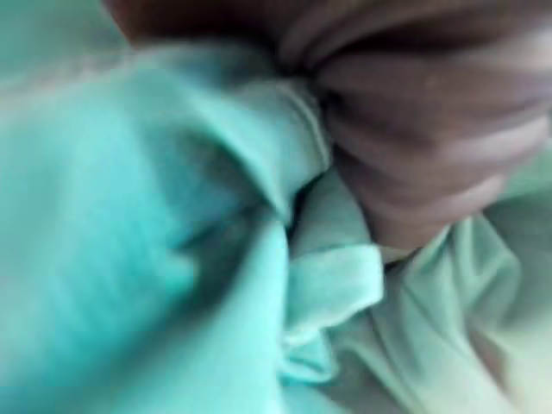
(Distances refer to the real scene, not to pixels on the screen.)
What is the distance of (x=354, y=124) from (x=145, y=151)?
0.175 ft

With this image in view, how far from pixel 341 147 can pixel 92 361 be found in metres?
0.08

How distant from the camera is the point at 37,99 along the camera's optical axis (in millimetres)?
69

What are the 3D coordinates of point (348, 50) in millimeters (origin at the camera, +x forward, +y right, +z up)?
(64, 16, 41)

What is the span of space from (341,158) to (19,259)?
8.2cm

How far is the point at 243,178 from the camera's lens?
7.7 centimetres

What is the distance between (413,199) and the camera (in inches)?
2.90

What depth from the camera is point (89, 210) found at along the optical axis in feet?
0.21

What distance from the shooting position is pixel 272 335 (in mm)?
66

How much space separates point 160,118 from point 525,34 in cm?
9.7

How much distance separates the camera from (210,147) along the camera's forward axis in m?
0.07

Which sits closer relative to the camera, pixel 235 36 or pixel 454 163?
pixel 454 163

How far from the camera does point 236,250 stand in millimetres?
73

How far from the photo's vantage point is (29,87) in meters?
0.07

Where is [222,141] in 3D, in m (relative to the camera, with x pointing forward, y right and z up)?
(0.070, -0.015, 0.021)

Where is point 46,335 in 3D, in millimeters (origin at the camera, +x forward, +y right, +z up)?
(55, -48, -23)

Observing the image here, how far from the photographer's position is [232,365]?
0.06 m

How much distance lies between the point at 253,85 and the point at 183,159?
1.08 inches

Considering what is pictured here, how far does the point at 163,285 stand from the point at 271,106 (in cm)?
5.4
